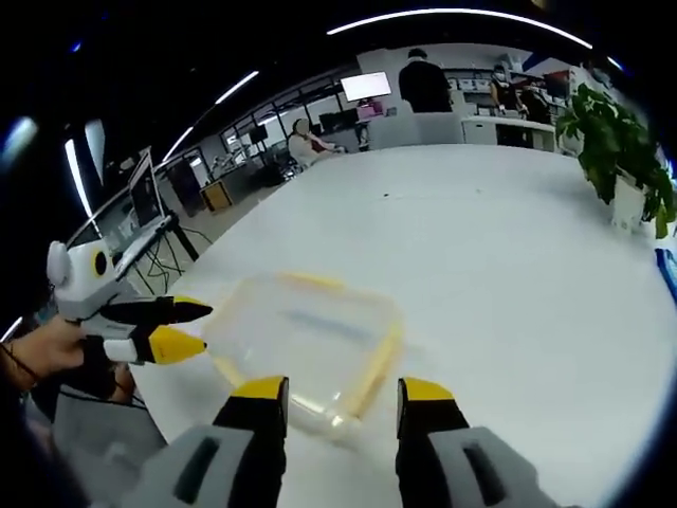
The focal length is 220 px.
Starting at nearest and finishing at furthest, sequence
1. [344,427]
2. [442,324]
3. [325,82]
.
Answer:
[344,427] < [442,324] < [325,82]

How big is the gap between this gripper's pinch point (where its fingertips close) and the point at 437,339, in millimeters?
107

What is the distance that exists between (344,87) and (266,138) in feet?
6.787

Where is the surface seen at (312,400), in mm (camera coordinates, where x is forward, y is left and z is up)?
(184, 26, -125)

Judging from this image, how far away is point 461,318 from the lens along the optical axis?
200 millimetres

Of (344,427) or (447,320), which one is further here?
(447,320)

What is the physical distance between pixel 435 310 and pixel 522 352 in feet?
0.349

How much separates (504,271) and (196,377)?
0.428 metres

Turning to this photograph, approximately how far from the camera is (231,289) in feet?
1.218

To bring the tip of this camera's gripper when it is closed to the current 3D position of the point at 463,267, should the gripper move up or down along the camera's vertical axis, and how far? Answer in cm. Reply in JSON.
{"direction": "up", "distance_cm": 5.7}

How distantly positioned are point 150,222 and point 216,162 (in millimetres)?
4361

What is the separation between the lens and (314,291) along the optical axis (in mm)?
300

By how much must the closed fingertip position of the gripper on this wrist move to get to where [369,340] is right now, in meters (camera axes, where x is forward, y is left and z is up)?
(0.091, -0.019, -0.018)

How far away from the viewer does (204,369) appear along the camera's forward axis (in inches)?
9.61

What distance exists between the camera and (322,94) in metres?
3.632

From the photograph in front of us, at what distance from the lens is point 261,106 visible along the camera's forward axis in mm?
3918

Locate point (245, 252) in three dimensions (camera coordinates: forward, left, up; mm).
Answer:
(468, 210, 36)

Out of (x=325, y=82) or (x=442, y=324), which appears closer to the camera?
(x=442, y=324)

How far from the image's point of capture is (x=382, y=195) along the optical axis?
47.2 centimetres

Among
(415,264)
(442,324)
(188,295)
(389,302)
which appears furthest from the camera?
(188,295)

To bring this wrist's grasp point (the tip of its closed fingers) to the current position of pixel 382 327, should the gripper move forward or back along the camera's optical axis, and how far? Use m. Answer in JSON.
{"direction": "forward", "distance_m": 0.098}

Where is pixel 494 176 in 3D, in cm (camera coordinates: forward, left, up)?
(41.0, -37.4, 22.3)

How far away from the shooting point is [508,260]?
22.8cm

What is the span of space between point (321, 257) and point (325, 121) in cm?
407.9

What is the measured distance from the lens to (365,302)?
0.853 ft

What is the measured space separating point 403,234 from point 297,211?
309 millimetres

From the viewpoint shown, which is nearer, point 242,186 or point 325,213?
point 325,213
